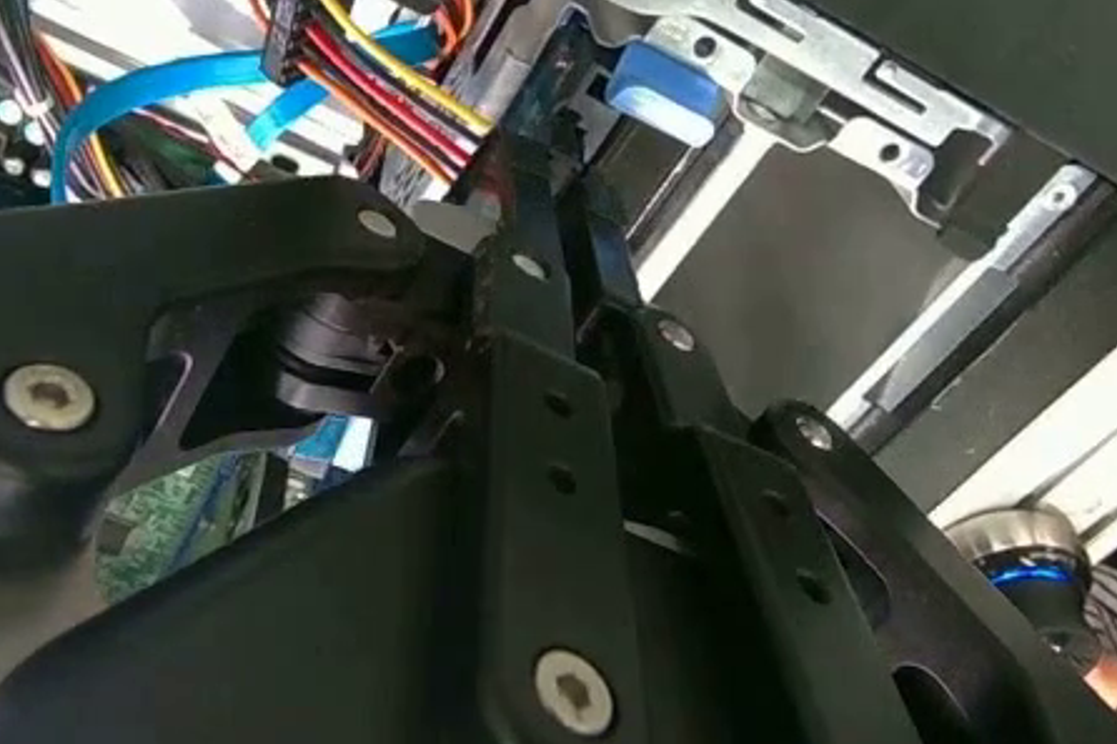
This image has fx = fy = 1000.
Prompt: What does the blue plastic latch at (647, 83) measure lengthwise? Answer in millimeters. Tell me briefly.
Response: In real life, the blue plastic latch at (647, 83) is about 17 mm long.

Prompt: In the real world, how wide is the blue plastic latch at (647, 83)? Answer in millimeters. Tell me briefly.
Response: To grasp the blue plastic latch at (647, 83), the gripper must open about 10 mm.

